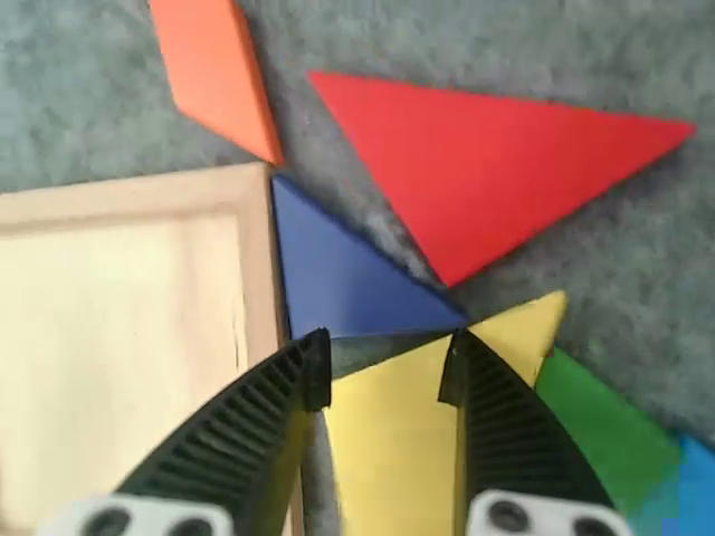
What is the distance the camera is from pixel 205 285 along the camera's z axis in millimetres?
148

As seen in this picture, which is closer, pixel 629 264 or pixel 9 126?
pixel 629 264

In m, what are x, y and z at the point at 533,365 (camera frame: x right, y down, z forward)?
(0.040, 0.024, 0.123)

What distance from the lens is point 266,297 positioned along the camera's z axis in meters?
0.14

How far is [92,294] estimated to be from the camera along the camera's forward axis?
6.16 inches

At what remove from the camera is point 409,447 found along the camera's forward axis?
0.13 metres

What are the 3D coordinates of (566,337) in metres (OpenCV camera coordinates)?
(0.050, 0.018, 0.128)

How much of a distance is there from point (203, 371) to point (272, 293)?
3.5 cm

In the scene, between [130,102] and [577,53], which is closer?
[577,53]

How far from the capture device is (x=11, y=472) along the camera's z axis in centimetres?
16.5

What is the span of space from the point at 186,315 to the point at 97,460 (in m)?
0.06

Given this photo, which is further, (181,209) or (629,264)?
(181,209)

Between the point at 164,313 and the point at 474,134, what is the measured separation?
10.2cm

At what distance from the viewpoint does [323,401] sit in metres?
0.12

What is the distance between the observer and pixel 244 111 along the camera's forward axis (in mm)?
138

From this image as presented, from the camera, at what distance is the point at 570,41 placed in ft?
0.41

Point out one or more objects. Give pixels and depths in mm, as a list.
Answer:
- orange parallelogram (218, 73): 140 mm
- large red triangle (480, 156): 122 mm
- yellow triangle (391, 458): 130 mm
- dark blue triangle (336, 280): 134 mm

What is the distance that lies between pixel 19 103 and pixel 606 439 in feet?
0.65
